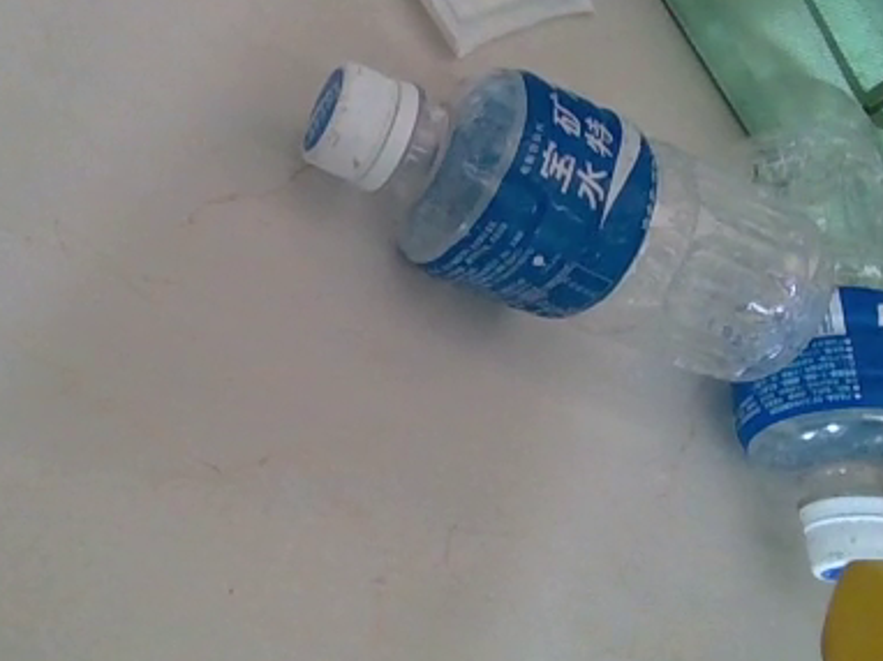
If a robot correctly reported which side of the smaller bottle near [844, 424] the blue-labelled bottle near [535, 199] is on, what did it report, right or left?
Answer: left
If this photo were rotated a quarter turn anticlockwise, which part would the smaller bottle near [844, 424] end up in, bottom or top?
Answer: top
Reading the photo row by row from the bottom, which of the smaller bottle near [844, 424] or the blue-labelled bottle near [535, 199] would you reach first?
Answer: the smaller bottle
